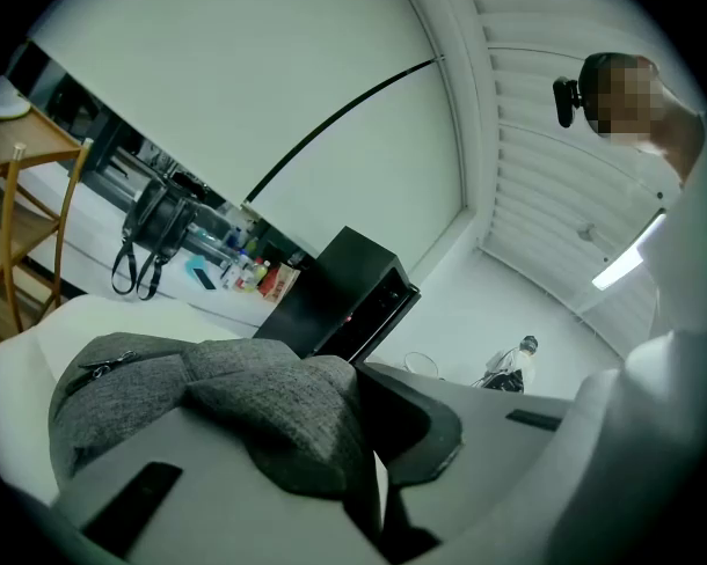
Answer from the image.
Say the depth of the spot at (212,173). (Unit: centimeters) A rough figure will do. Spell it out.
Fifty-five centimetres
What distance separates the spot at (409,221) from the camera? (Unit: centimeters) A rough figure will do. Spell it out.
One hundred fifty-three centimetres
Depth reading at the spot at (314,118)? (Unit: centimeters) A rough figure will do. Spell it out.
Sixty-five centimetres
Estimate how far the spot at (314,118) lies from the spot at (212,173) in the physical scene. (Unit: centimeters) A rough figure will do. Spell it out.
Fifty-four centimetres
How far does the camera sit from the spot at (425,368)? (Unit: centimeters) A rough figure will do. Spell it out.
Two hundred thirty-one centimetres
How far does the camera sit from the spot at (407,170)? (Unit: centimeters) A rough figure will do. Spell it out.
One hundred seventeen centimetres
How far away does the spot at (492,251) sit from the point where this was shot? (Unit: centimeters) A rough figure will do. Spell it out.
Two hundred forty-five centimetres
